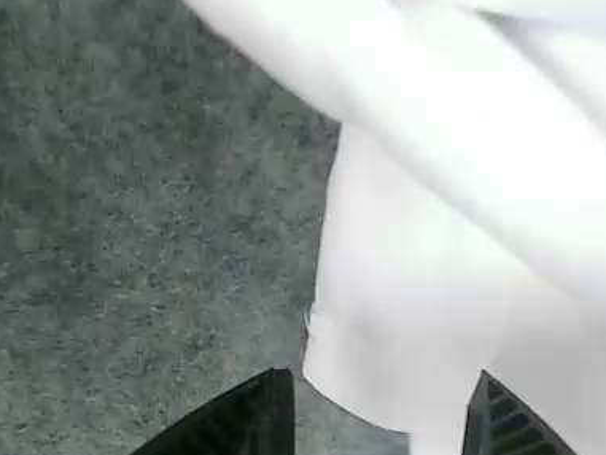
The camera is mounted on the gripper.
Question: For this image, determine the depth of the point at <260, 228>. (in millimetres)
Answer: That's 154 millimetres.

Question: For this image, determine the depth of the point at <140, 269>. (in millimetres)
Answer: That's 159 millimetres.

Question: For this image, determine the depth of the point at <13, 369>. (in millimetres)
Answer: That's 168 millimetres.

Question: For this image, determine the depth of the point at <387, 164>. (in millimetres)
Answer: That's 148 millimetres.

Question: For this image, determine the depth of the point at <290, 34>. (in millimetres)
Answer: That's 139 millimetres.

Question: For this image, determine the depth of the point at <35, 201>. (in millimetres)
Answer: That's 154 millimetres.

